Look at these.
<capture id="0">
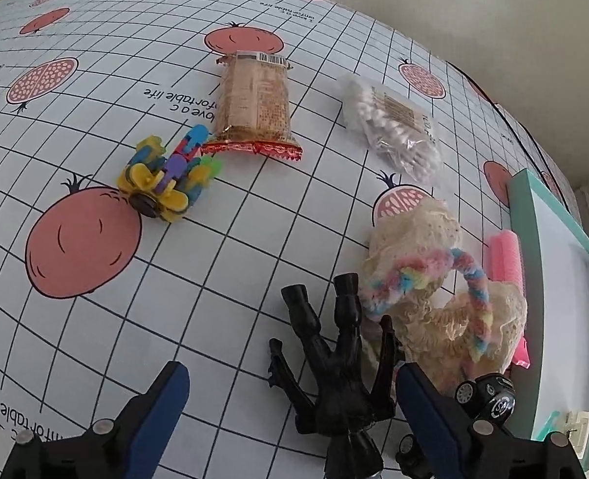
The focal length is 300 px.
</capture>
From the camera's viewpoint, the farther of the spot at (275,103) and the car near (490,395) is the spot at (275,103).
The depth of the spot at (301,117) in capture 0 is 0.202m.
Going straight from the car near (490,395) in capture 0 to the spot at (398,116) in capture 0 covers 0.179m.
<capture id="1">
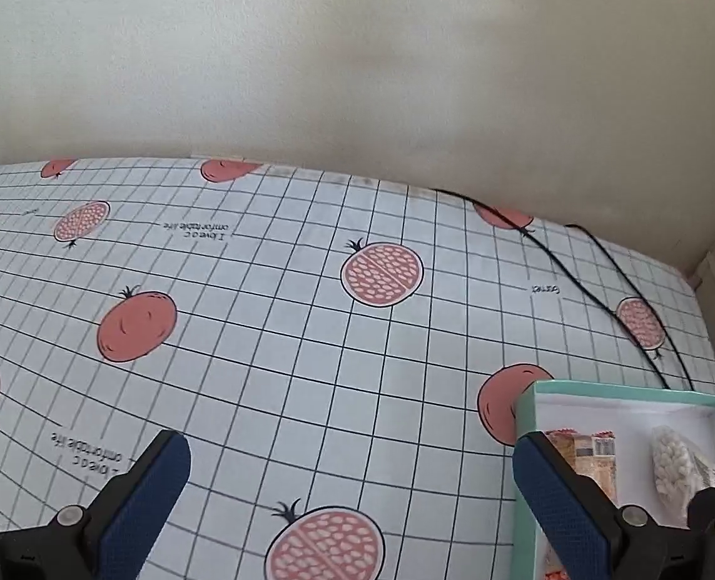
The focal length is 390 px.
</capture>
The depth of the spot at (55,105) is 0.419m.
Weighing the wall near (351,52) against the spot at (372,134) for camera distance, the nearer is the wall near (351,52).
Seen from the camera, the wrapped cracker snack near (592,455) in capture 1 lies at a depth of 0.192m.
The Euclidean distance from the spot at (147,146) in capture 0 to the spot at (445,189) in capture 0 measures 0.212m.
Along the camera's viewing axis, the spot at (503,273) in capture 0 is 0.183m out.
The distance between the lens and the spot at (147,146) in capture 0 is 0.121m.
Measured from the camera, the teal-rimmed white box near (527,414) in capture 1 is 0.221m away.
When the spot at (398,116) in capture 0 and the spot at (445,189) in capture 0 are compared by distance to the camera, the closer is the spot at (398,116) in capture 0.
